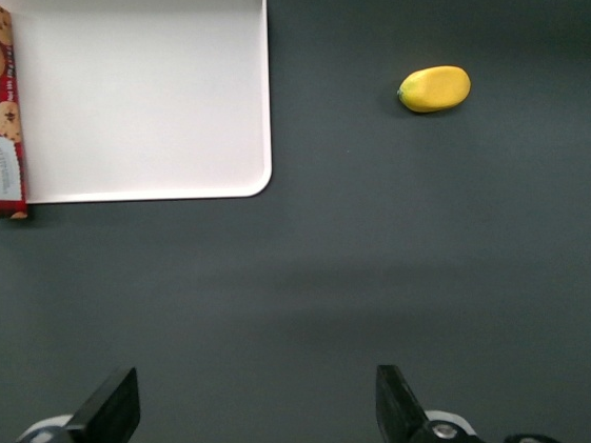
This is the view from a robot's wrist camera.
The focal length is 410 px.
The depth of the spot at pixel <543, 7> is 52.9 cm.
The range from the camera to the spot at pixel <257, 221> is 52.9 cm.
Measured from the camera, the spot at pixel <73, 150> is 49.8 cm away.
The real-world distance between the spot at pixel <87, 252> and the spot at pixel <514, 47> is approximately 60.2 cm.
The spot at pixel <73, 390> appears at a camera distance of 53.0 cm.
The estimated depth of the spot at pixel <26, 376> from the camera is 52.1 cm.
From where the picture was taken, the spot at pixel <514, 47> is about 53.1 cm away.
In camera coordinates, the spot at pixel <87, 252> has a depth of 51.3 cm.
